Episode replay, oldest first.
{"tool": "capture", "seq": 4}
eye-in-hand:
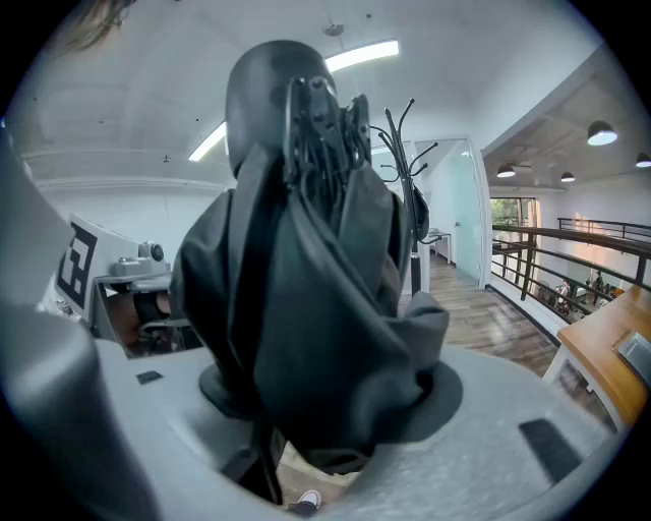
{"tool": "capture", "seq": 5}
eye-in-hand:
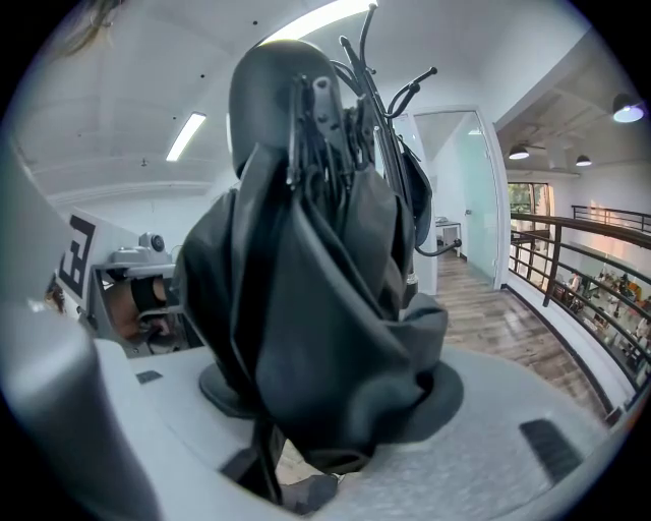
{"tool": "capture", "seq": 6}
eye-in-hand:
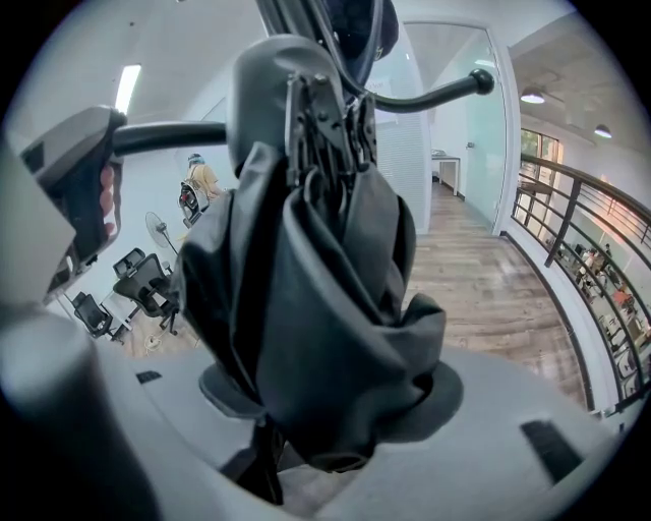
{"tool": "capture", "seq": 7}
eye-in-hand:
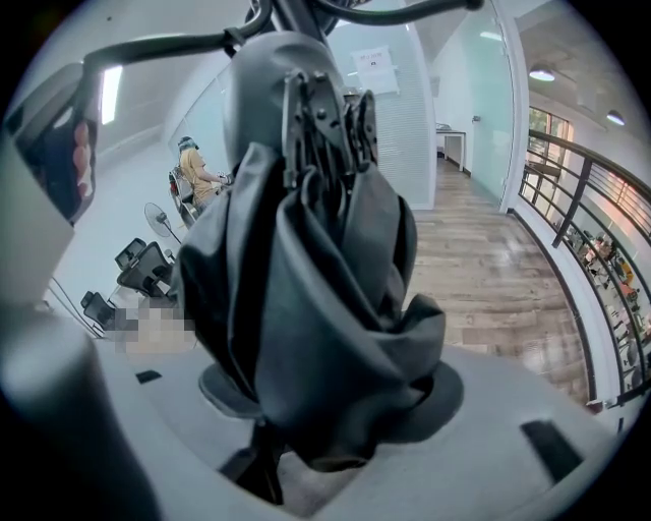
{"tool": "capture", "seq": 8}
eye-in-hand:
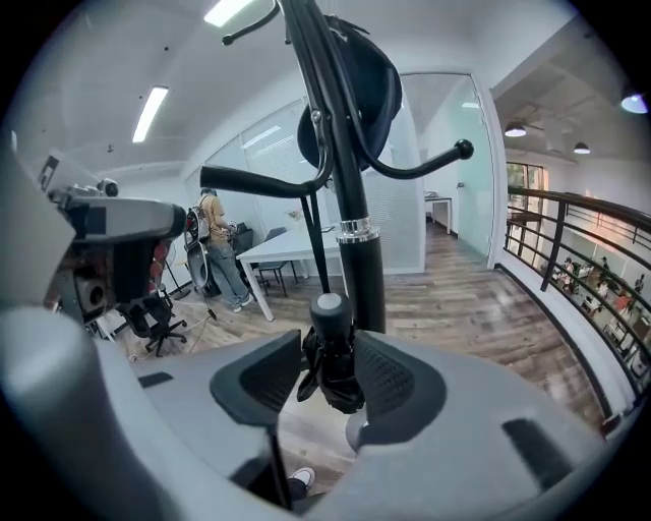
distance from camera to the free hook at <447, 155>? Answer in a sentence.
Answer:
The free hook at <447, 155> sits about 0.12 meters away.
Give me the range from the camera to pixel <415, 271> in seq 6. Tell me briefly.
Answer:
Roughly 1.27 meters from the viewpoint.
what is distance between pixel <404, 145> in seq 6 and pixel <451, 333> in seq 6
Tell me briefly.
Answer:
Around 1.67 meters.
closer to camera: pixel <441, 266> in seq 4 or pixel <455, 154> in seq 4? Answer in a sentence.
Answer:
The nearer one is pixel <455, 154> in seq 4.
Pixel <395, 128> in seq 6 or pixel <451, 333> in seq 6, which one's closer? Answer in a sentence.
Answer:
The nearer one is pixel <451, 333> in seq 6.
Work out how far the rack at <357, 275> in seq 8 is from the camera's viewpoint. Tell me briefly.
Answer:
Depth: 0.18 meters.
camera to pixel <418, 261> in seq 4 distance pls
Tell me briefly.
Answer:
0.69 meters.
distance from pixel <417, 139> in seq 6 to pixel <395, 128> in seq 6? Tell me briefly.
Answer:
Straight line: 0.24 meters.
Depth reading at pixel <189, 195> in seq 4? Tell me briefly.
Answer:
Roughly 2.81 meters from the viewpoint.
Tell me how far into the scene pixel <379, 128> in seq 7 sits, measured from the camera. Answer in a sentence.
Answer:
It's roughly 1.20 meters from the lens.
